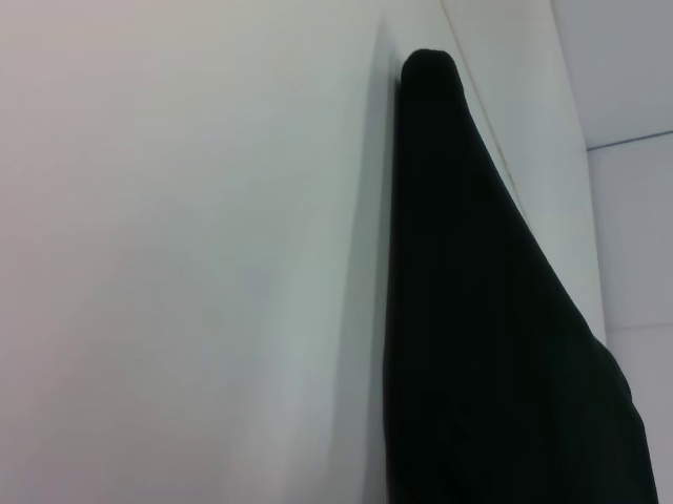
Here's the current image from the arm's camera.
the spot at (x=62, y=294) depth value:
4.3 inches
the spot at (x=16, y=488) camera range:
3.8 inches
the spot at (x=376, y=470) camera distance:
8.0 inches
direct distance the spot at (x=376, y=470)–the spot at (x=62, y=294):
5.0 inches
